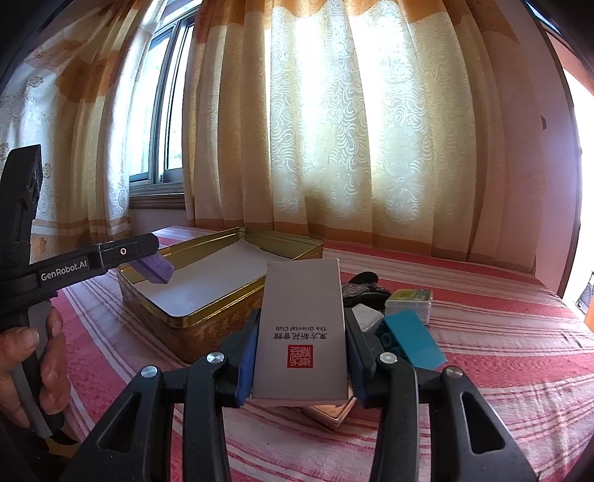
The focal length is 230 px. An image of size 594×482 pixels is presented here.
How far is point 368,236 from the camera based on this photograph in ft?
1.759

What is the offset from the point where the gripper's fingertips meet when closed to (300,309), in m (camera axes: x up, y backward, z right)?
(0.011, 0.023, -0.001)

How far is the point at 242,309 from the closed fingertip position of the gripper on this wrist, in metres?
0.114

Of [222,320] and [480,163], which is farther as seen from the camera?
[480,163]

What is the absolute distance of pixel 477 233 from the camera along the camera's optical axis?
43.1 centimetres

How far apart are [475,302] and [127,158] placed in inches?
50.09

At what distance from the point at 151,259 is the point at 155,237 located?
20 mm

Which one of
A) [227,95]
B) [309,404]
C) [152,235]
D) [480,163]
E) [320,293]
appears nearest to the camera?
[309,404]

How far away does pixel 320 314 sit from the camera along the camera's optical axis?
0.341 ft

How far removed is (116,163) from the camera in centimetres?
68.3

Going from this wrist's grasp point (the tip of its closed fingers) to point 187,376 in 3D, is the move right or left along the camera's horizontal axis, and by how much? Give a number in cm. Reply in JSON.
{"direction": "left", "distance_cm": 4.1}

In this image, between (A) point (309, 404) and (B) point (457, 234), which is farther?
(B) point (457, 234)

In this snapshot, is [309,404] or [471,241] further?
[471,241]

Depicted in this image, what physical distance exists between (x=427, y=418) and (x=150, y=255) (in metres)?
0.265

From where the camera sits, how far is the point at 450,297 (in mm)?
310

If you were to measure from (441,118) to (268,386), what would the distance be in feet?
1.983

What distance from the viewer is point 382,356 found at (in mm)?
77

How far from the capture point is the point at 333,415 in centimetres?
12.3

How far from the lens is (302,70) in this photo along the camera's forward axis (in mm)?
448

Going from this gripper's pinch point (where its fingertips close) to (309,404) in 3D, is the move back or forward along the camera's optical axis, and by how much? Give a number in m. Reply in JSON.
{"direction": "back", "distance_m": 0.047}

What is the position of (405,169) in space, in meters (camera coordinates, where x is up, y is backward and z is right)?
(0.192, -0.447, 0.237)

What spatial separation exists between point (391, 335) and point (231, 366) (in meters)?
0.148

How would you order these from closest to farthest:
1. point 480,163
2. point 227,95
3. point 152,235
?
point 152,235 < point 480,163 < point 227,95

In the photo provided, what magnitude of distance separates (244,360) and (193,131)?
2.441 ft

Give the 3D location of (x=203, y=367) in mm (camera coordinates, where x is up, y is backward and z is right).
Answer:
(-41, -70, -35)

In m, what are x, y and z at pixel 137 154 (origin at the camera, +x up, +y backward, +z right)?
(0.482, -0.802, -0.769)

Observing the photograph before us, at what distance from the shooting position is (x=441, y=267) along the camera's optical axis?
43.5cm
